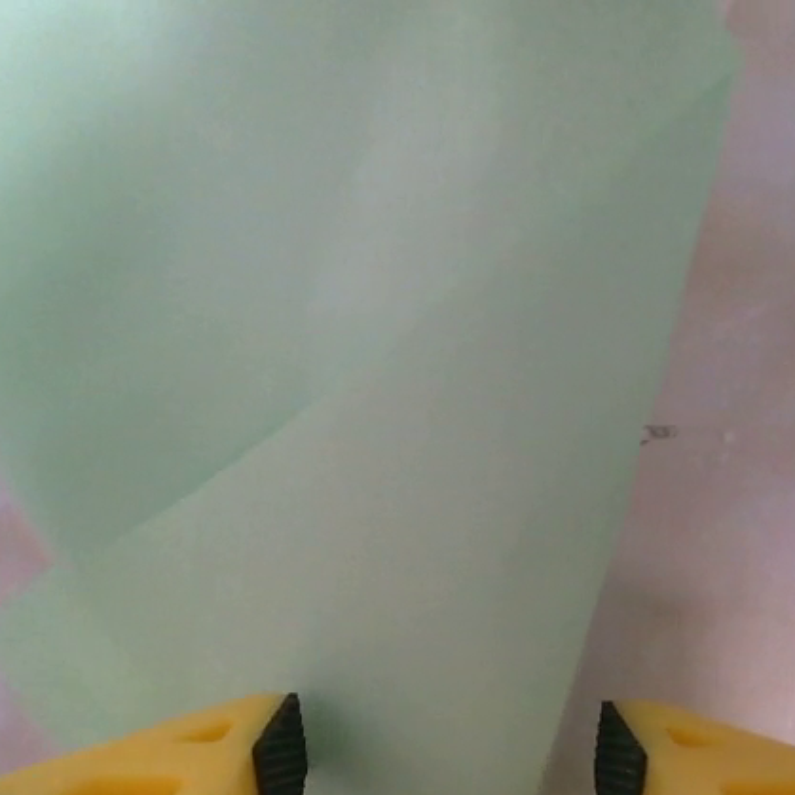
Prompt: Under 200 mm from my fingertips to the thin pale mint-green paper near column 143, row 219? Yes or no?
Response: yes

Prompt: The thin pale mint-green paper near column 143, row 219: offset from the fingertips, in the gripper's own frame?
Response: 53 mm to the left / 54 mm up / 62 mm forward

